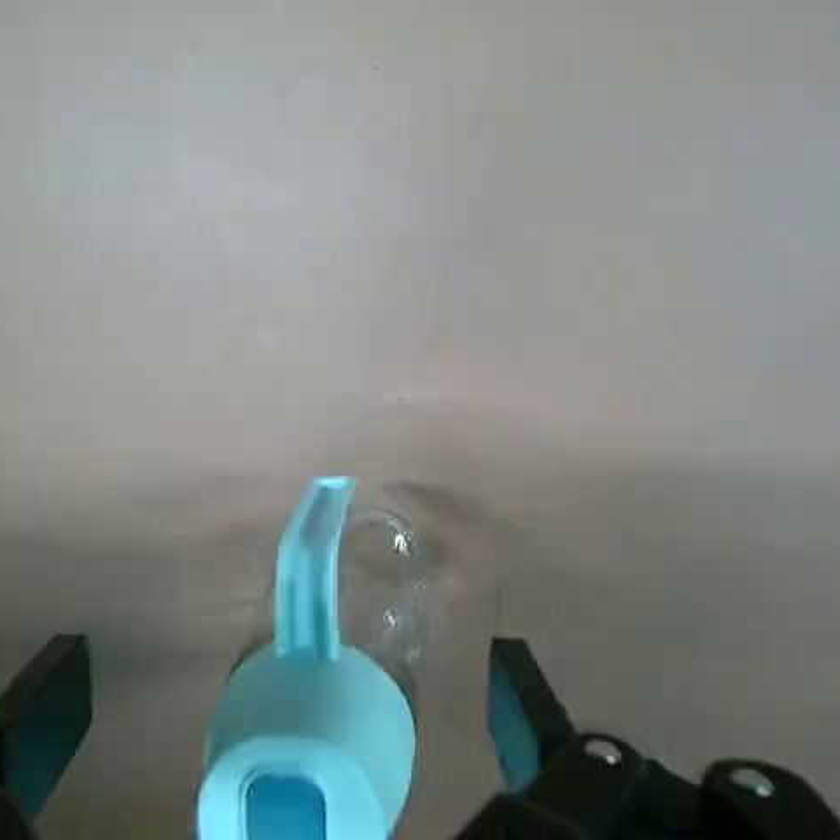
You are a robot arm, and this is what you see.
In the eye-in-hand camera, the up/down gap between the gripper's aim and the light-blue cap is four centimetres down.
